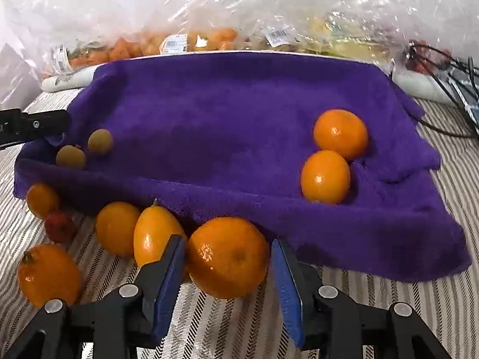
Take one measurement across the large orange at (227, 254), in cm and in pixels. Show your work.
True span ≈ 3.8 cm
Opposite edges: (223, 299), (231, 217)
Span in pixels = √((231 − 223)² + (299 − 217)²) = 82 px
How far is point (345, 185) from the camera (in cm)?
14.3
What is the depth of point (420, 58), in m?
0.231
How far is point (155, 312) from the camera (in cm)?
6.8
